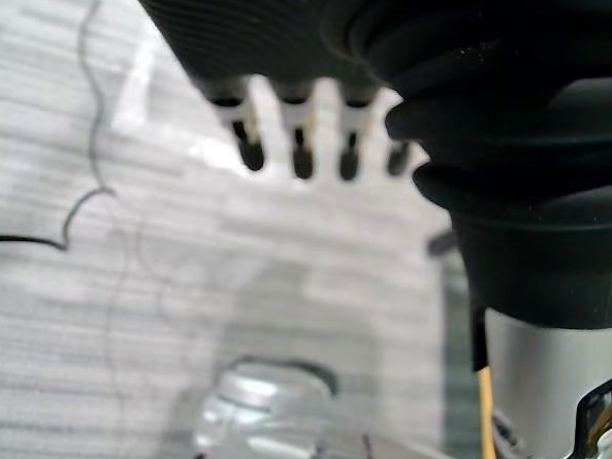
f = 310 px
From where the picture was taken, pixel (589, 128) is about 4.8 cm away.
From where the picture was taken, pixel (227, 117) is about 14.7 cm away.
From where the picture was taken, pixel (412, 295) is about 66.6 cm away.
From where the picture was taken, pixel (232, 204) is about 62.7 cm away.
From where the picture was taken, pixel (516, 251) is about 6.3 cm away.
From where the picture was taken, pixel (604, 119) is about 4.8 cm away.
